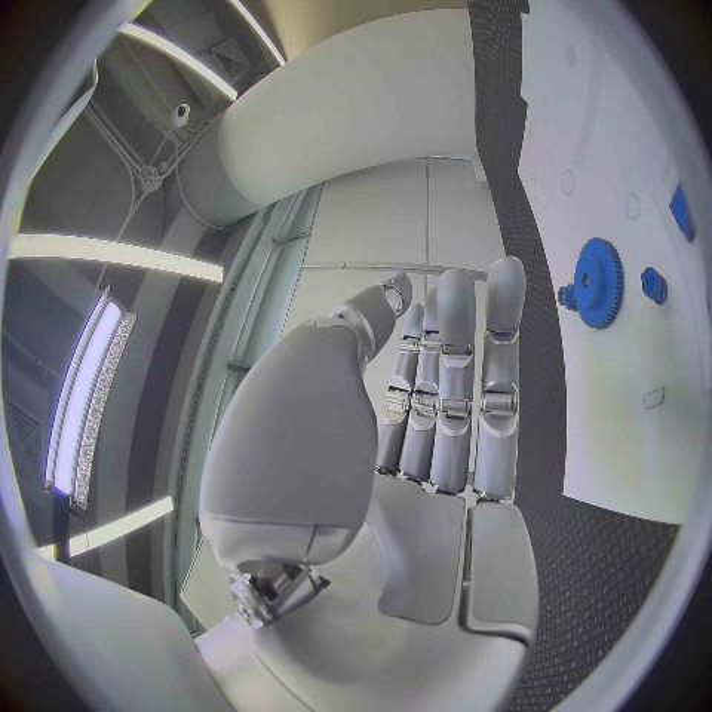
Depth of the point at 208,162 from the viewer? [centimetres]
92.5 centimetres

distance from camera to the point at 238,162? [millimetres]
972 millimetres

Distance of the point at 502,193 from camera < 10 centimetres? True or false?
False

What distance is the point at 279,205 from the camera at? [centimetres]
185.9 centimetres

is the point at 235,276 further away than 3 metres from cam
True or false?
False

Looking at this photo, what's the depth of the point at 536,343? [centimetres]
22.6 centimetres

